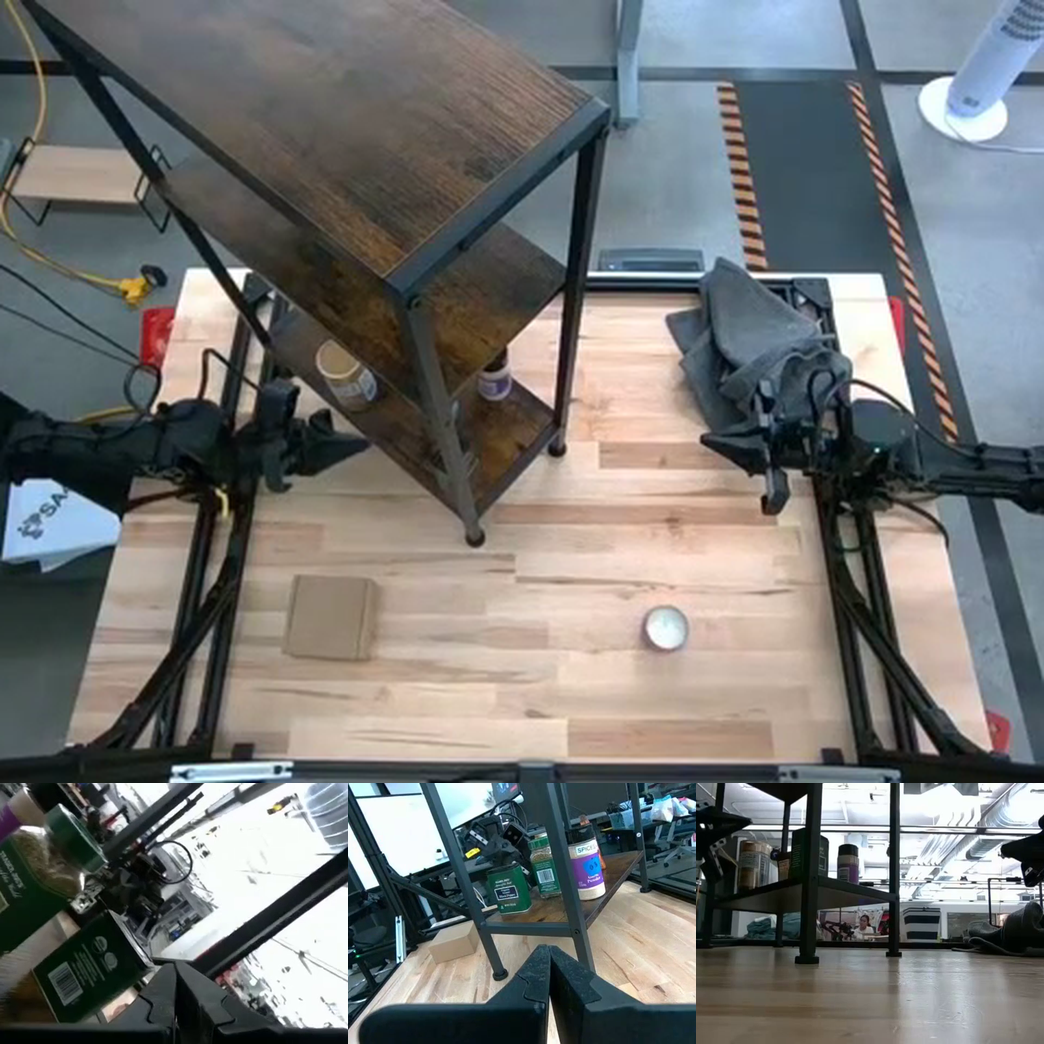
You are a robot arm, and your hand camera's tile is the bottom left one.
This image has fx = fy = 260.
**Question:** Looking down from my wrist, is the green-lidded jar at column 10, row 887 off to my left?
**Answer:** yep

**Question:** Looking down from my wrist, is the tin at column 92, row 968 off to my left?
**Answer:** yep

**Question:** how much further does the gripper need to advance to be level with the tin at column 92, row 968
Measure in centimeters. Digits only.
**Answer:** 7.6

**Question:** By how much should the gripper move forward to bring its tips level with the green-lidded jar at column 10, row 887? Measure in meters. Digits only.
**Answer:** 0.050

